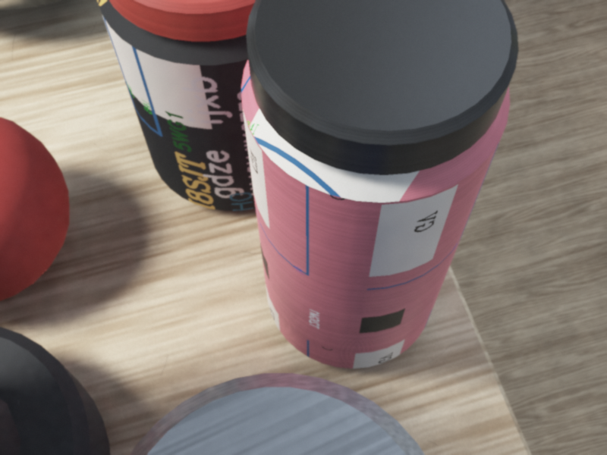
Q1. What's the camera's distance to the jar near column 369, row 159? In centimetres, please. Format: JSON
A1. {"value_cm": 14.8}

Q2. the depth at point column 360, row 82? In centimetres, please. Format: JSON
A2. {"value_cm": 14.8}

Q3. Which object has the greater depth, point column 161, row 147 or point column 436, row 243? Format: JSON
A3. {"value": "point column 161, row 147"}

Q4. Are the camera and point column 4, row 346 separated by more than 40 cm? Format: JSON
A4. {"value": false}

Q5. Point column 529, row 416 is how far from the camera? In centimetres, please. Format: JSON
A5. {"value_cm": 101.9}

